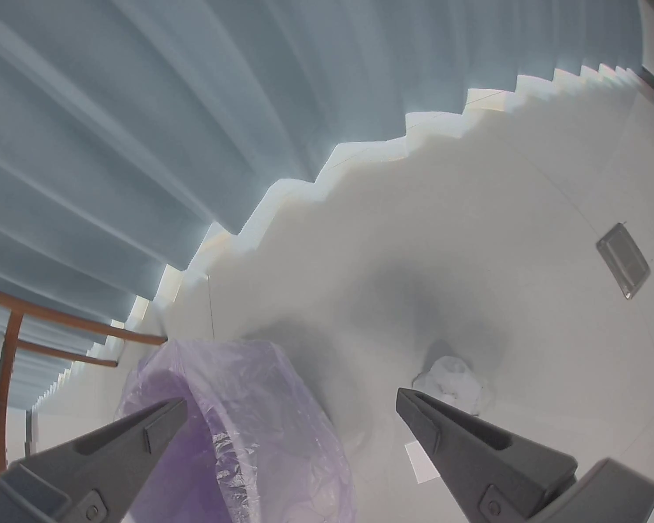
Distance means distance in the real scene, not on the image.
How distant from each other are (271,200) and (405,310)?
0.437 meters

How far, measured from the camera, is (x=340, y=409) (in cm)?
31.3

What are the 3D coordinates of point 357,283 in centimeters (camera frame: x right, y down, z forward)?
(5.5, 3.8, 40.6)

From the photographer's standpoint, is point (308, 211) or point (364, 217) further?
point (308, 211)

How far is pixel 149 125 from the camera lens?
291mm

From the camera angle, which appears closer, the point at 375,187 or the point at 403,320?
the point at 403,320

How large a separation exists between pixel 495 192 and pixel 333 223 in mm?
333

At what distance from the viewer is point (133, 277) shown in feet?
1.669

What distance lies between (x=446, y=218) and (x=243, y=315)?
0.447 m

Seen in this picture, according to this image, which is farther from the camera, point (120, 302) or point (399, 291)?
point (120, 302)

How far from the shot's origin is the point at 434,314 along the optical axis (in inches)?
13.25

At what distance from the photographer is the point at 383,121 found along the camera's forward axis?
460 mm

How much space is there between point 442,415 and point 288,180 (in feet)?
1.867

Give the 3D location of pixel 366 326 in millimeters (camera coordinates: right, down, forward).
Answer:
(66, 105, 365)

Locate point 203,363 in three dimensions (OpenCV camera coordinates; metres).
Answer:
(-0.100, 0.082, 0.156)

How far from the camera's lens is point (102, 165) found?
314mm

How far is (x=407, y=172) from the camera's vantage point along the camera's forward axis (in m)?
0.481

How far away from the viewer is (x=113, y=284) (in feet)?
1.510

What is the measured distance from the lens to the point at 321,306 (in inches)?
16.06

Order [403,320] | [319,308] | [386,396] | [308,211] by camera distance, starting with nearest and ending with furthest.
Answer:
[386,396]
[403,320]
[319,308]
[308,211]

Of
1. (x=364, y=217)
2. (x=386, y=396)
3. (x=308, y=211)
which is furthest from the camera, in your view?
(x=308, y=211)

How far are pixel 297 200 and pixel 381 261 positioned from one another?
275mm

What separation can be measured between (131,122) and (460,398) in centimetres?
61.1
